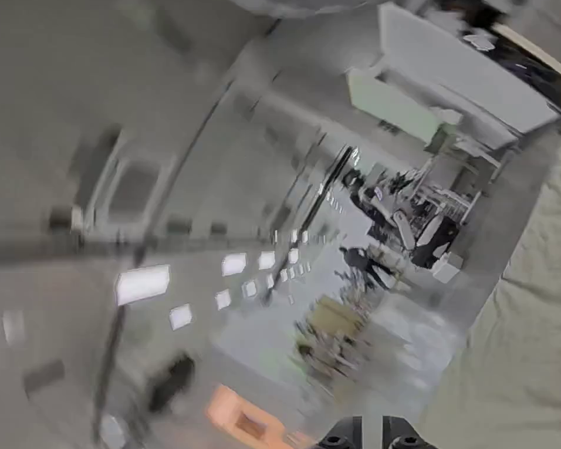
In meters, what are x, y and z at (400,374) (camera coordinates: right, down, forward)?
(1.238, 1.605, 3.158)

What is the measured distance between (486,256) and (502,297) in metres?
1.877

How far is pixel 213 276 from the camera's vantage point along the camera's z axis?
7.527m

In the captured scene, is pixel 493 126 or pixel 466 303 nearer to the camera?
pixel 466 303

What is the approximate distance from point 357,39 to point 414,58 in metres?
3.874

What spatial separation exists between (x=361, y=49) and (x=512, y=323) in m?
6.700

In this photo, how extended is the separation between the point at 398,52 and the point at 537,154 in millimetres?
1666

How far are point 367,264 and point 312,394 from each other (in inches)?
118.92

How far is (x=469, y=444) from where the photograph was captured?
51.2 centimetres

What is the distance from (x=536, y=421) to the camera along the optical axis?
357mm

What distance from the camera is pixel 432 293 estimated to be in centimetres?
343.4

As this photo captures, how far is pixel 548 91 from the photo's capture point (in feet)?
6.646

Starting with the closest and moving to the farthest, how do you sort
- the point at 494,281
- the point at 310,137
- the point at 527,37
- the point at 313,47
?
1. the point at 527,37
2. the point at 494,281
3. the point at 313,47
4. the point at 310,137

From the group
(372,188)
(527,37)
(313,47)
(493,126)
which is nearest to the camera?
(527,37)

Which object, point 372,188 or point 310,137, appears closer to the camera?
point 372,188

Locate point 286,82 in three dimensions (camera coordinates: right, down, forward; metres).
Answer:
(-0.009, -2.789, 6.325)

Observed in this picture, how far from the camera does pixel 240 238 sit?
7.564 metres

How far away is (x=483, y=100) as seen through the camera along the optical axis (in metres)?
2.776

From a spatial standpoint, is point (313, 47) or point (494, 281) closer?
point (494, 281)

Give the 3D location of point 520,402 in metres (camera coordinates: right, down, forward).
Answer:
(0.416, 0.316, 0.424)

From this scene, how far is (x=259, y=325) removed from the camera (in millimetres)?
7160

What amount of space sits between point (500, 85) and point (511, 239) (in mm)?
1425

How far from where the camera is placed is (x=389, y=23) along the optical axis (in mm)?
2492
